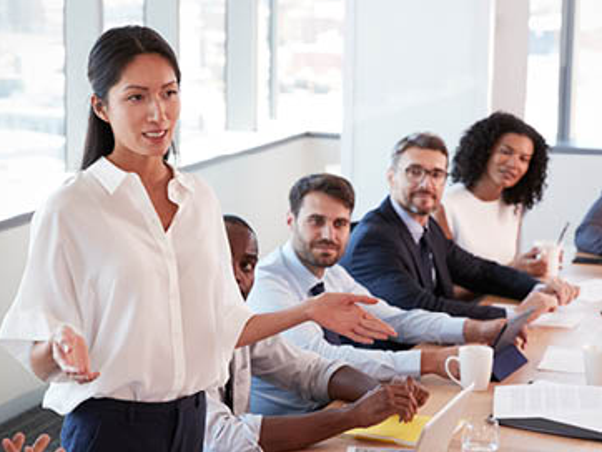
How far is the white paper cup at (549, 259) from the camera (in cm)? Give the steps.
Endpoints: (548, 241), (548, 278)
Physical size ≈ 14.1 cm
Size in pixels = 278 − 241 = 37 px
Focal length ≈ 1210 px
Distance from the camera = focal length × physical size / size in pixels = 1210 × 14.1 / 37 = 461.1 cm
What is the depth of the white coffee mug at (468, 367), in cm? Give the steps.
Endpoints: (444, 367), (492, 367)
Physical size ≈ 12.6 cm
Size in pixels = 492 − 444 = 48 px
Distance from the camera = focal length × physical size / size in pixels = 1210 × 12.6 / 48 = 317.6 cm
